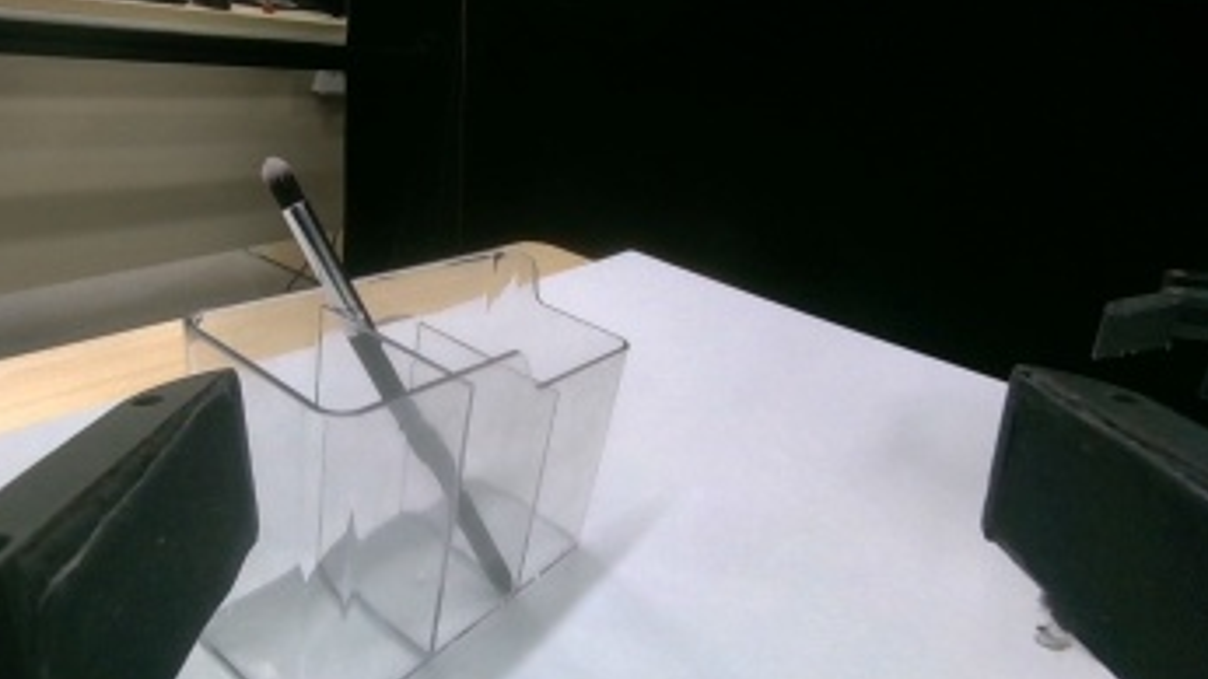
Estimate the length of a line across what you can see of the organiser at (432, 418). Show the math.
True size ≈ 11.8 cm
Edge pixels: (402, 276), (424, 663)
Size in pixels = √((424 − 402)² + (663 − 276)²) = 388 px
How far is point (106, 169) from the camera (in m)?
1.422
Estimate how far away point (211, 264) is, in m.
2.023
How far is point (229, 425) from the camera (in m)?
0.080
